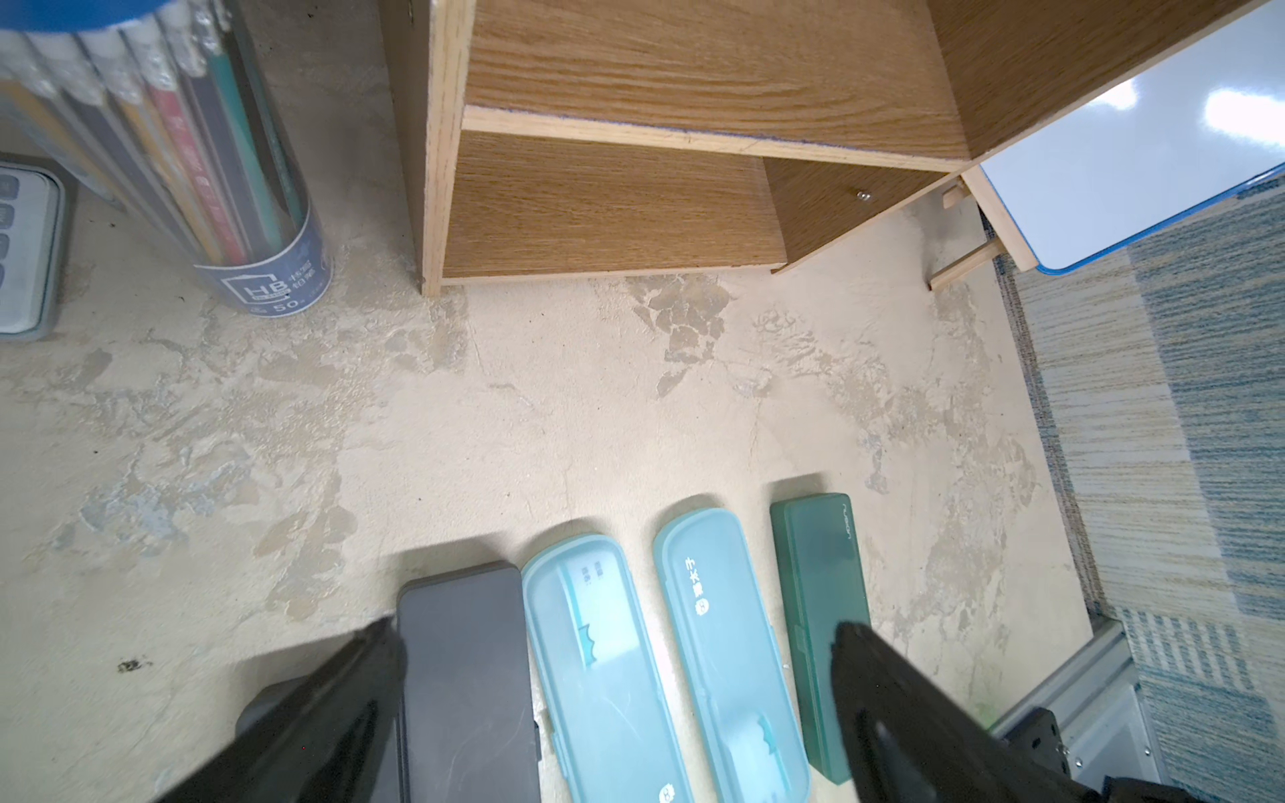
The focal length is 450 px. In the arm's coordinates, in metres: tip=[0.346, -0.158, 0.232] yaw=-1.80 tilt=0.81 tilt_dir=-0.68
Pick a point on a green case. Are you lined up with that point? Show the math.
Green case: at (814, 533)
Spot straight below the gripper: (481, 552)
Offset right in the picture ≈ 0.257 m
Offset up in the picture ≈ 0.007 m
Picture right, in the arm's axes = (cos(yaw), sin(yaw)) = (cos(-1.80), sin(-1.80)) = (-0.227, -0.974)
Picture up, in the arm's axes = (-sin(yaw), cos(yaw)) = (0.974, -0.227)
Move = offset right · picture right + offset up · picture up = 0.257 · (-0.227, -0.974) + 0.007 · (0.974, -0.227) = (-0.052, -0.252) m
New position = tip + move = (0.346, -0.158) + (-0.052, -0.252) = (0.294, -0.410) m
Distance to move = √((-0.052)² + (-0.252)²) = 0.257 m
Lined up (within 0.02 m)? 0.257 ≥ 0.02, so no
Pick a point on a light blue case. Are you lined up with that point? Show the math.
Light blue case: at (729, 648)
Spot straight below the gripper: (481, 552)
Offset right in the picture ≈ 0.178 m
Offset up in the picture ≈ -0.067 m
Picture right, in the arm's axes = (cos(yaw), sin(yaw)) = (cos(-1.80), sin(-1.80)) = (-0.227, -0.974)
Picture up, in the arm's axes = (-sin(yaw), cos(yaw)) = (0.974, -0.227)
Move = offset right · picture right + offset up · picture up = 0.178 · (-0.227, -0.974) + (-0.067) · (0.974, -0.227) = (-0.106, -0.158) m
New position = tip + move = (0.346, -0.158) + (-0.106, -0.158) = (0.240, -0.316) m
Distance to move = √((-0.106)² + (-0.158)²) = 0.190 m
Lined up (within 0.02 m)? 0.190 ≥ 0.02, so no
